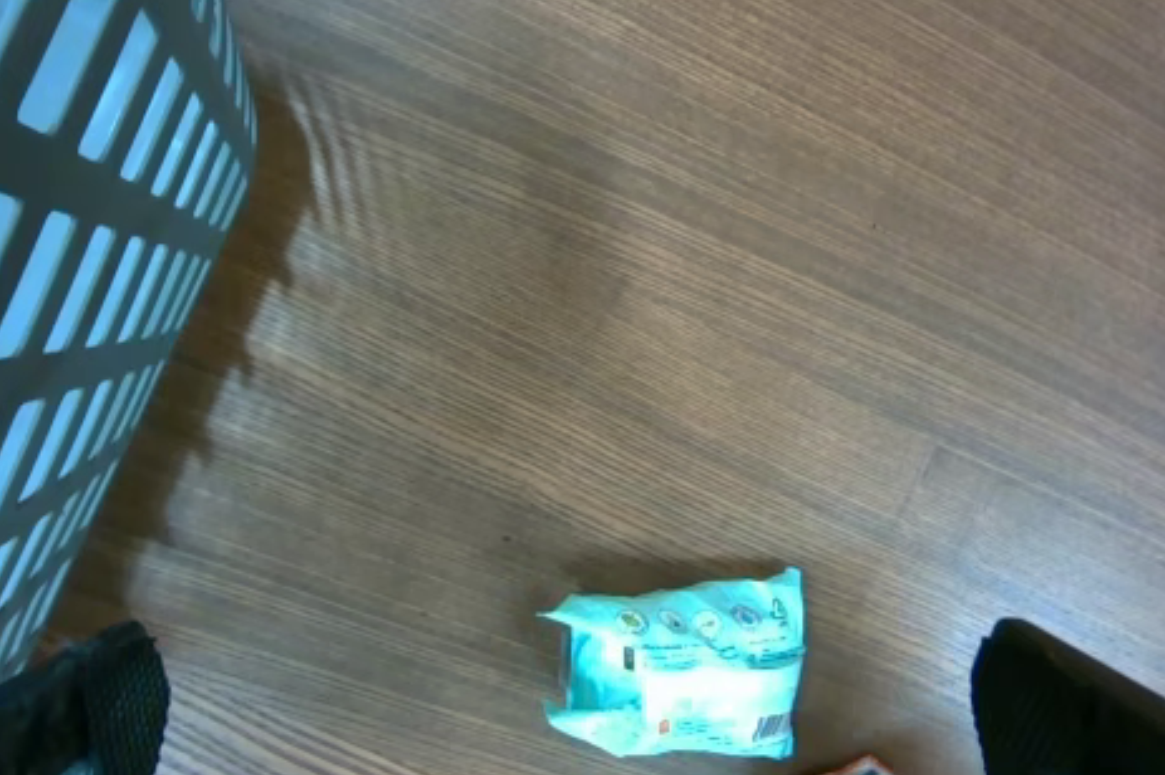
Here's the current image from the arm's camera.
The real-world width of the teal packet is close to 6 cm.
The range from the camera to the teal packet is 32 cm.
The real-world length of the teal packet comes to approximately 10 cm.
